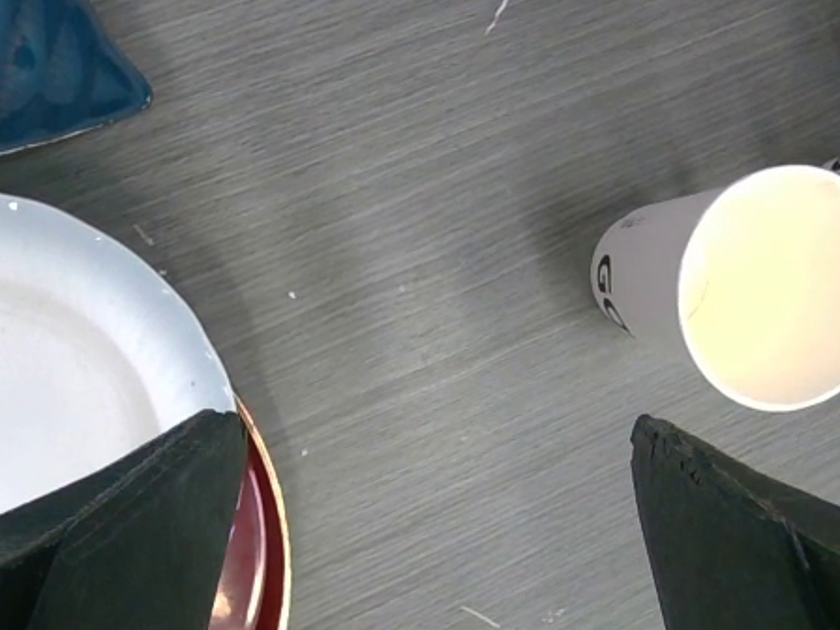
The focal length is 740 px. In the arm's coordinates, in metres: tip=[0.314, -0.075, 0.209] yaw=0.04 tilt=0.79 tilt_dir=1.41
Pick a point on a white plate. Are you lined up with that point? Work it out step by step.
White plate: at (23, 349)
Spot straight below the gripper: (355, 330)
Error right in the picture ≈ -0.135 m
Error up in the picture ≈ -0.004 m
Picture right, in the arm's axes = (cos(yaw), sin(yaw)) = (cos(0.04), sin(0.04)) = (0.999, 0.040)
Picture up, in the arm's axes = (-sin(yaw), cos(yaw)) = (-0.040, 0.999)
Move = error right · picture right + error up · picture up = -0.135 · (0.999, 0.040) + (-0.004) · (-0.040, 0.999) = (-0.135, -0.009) m
Target = tip + move = (0.314, -0.075) + (-0.135, -0.009) = (0.179, -0.084) m
Distance to move = √((-0.135)² + (-0.009)²) = 0.135 m
Lined up (within 0.02 m)? 0.135 ≥ 0.02, so no
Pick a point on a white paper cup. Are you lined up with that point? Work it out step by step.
White paper cup: at (760, 278)
Spot straight below the gripper: (355, 330)
Error right in the picture ≈ 0.175 m
Error up in the picture ≈ 0.024 m
Picture right, in the arm's axes = (cos(yaw), sin(yaw)) = (cos(0.04), sin(0.04)) = (0.999, 0.040)
Picture up, in the arm's axes = (-sin(yaw), cos(yaw)) = (-0.040, 0.999)
Move = error right · picture right + error up · picture up = 0.175 · (0.999, 0.040) + 0.024 · (-0.040, 0.999) = (0.174, 0.031) m
Target = tip + move = (0.314, -0.075) + (0.174, 0.031) = (0.488, -0.044) m
Distance to move = √(0.174² + 0.031²) = 0.177 m
Lined up (within 0.02 m)? 0.177 ≥ 0.02, so no
